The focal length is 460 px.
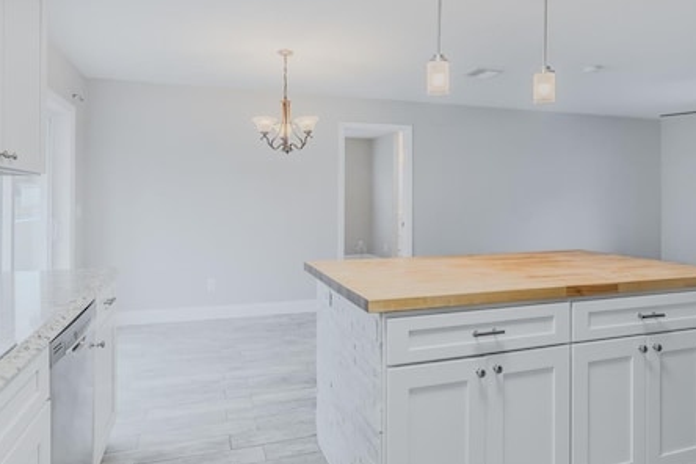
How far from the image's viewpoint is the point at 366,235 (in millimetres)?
8898

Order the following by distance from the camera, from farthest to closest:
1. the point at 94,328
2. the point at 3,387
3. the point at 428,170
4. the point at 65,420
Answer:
the point at 428,170 > the point at 94,328 > the point at 65,420 > the point at 3,387

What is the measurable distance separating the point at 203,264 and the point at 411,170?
2.64m

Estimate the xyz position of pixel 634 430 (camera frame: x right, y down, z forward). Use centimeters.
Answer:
(117, 81, 197)

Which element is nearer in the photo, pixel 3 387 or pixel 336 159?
pixel 3 387

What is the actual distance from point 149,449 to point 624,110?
21.5 ft

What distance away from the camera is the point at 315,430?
2.64 metres

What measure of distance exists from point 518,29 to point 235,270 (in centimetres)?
347

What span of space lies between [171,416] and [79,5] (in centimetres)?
252

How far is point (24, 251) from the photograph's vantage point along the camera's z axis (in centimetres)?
342

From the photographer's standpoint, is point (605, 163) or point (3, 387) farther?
point (605, 163)

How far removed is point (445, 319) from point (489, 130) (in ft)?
15.8

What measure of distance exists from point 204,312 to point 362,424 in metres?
3.47

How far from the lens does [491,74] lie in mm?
4229

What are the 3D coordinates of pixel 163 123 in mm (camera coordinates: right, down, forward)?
(-1859, -1105, 4604)

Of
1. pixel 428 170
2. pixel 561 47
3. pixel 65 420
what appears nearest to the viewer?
pixel 65 420

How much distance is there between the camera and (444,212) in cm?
579

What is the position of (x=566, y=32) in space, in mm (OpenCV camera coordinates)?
(1519, -1394, 3177)

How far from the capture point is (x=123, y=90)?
176 inches

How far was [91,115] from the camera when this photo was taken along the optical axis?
4402mm

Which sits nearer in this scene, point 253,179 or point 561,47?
point 561,47

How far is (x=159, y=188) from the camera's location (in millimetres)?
4648

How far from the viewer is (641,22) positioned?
119 inches
